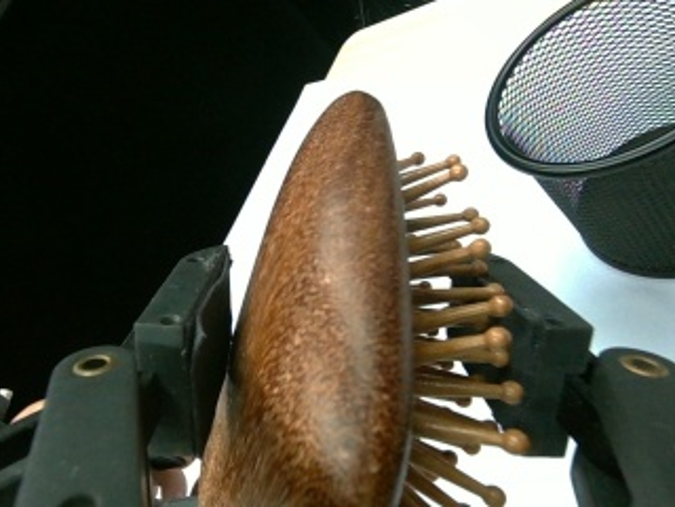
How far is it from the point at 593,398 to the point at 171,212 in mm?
1273

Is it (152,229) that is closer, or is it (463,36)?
(463,36)

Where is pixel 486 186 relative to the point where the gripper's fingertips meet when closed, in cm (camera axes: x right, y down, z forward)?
(9.9, -5.1, 20.3)

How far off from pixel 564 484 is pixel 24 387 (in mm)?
1247

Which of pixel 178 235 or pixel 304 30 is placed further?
pixel 304 30

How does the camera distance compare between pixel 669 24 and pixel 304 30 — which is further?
pixel 304 30

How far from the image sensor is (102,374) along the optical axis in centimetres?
6.5

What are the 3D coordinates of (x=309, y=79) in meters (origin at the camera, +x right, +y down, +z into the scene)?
(-0.093, -0.559, 1.465)

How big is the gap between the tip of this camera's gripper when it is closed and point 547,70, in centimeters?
16.0

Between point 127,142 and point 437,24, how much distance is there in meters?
0.907

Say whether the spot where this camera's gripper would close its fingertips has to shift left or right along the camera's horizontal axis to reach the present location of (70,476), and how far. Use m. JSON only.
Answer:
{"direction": "left", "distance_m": 0.030}

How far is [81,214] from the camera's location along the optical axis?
3.541ft

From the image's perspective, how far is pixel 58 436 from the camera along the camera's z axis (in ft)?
0.176

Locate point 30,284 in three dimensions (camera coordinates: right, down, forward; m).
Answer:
(-0.730, 0.073, 1.033)

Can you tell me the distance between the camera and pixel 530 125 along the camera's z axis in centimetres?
21.1

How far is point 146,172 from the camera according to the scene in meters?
1.167

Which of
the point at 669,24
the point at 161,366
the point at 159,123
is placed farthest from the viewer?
the point at 159,123

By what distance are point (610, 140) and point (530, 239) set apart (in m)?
0.065

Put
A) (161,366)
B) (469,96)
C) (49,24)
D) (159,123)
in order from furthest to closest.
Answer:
(159,123) → (49,24) → (469,96) → (161,366)

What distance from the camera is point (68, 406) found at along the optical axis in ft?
0.191

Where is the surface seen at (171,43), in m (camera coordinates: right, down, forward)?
(-0.430, -0.546, 1.156)

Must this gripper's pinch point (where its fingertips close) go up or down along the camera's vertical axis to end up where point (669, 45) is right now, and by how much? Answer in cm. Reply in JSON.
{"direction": "up", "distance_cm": 8.9}

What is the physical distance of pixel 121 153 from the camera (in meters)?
1.115

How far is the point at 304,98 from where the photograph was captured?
1.876ft

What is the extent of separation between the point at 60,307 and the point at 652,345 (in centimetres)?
121.1

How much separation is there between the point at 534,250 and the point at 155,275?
1145 mm

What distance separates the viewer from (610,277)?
0.776 ft
